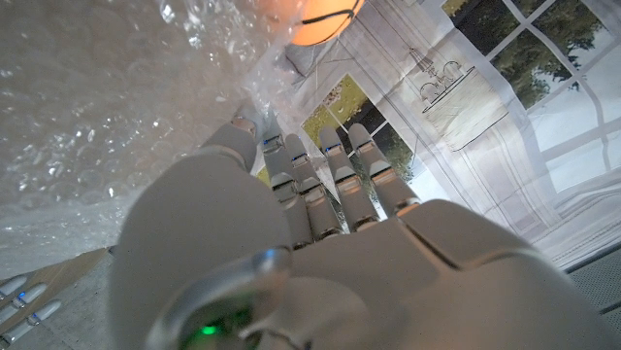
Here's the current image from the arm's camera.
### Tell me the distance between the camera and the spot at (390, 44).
Maybe 44.2 centimetres.

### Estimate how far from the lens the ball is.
About 19.0 centimetres from the camera.

